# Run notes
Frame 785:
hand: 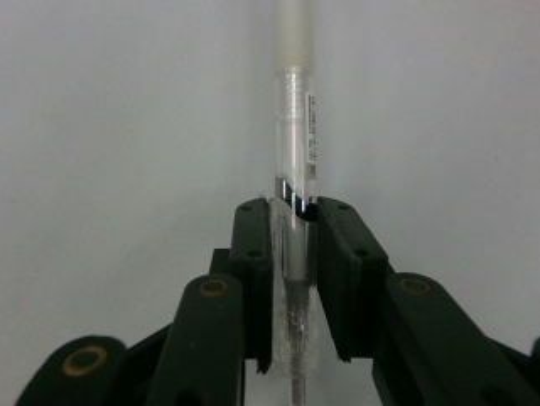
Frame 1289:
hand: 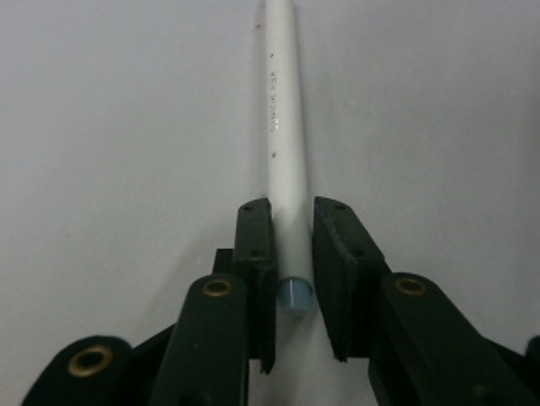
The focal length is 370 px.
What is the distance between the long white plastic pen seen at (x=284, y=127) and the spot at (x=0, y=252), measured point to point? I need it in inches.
4.0 inches.

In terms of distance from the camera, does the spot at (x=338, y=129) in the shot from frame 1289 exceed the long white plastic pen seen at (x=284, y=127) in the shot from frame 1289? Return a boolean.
True

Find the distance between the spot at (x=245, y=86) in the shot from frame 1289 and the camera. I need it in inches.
6.1 inches.

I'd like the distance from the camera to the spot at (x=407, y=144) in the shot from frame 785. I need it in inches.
4.9 inches.

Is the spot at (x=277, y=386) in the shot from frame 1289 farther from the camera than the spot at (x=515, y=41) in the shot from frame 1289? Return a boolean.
False

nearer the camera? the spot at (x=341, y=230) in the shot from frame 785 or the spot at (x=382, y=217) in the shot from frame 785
The spot at (x=341, y=230) in the shot from frame 785.

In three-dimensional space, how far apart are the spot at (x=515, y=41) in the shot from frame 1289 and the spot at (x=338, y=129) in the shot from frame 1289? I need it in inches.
4.0 inches.

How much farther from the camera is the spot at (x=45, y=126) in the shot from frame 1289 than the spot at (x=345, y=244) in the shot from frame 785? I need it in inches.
2.6 inches.

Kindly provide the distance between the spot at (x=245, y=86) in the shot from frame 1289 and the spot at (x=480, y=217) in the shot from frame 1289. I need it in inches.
4.0 inches.

